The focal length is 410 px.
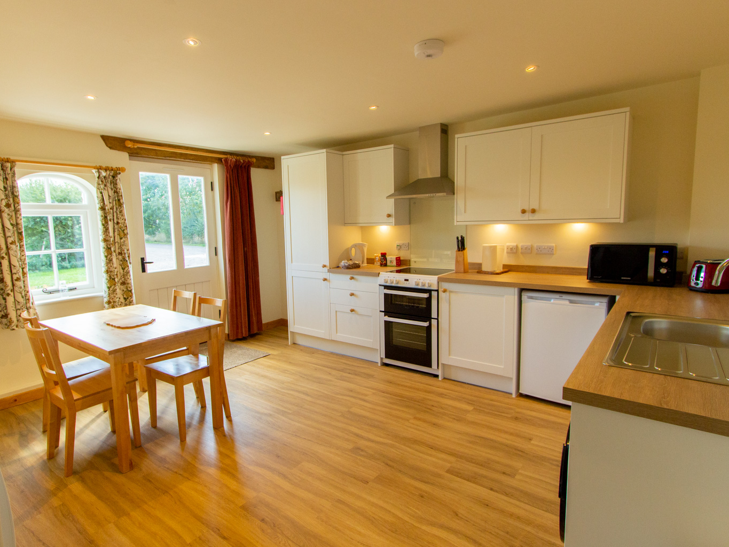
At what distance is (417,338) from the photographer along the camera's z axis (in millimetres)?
3740

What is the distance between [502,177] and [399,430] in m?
2.14

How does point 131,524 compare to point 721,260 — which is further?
point 721,260

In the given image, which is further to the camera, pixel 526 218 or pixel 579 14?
pixel 526 218

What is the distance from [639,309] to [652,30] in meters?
1.40

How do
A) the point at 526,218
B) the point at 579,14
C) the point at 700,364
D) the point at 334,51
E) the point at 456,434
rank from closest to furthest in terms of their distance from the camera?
1. the point at 700,364
2. the point at 579,14
3. the point at 334,51
4. the point at 456,434
5. the point at 526,218

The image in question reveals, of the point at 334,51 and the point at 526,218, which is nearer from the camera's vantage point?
the point at 334,51

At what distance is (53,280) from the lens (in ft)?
12.2

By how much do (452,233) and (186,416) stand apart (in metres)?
2.80

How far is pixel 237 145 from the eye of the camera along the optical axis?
4.68 metres

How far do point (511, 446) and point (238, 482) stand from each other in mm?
1623

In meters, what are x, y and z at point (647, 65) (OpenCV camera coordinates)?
(1.74, -1.28, 2.53)

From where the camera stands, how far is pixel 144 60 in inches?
89.0

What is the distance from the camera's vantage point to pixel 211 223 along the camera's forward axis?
504cm

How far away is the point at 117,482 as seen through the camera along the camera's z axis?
7.65 feet

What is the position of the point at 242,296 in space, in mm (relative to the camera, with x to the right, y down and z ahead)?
(-1491, 278, 5056)

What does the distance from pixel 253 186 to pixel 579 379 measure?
189 inches

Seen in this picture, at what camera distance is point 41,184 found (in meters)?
3.63

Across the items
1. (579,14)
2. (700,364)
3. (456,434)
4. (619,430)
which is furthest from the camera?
(456,434)

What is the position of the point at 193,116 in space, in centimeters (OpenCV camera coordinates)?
(-140, -129, 340)

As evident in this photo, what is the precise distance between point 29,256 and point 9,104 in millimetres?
1256

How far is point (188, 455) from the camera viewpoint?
102 inches

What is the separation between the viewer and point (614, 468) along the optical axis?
1173 mm
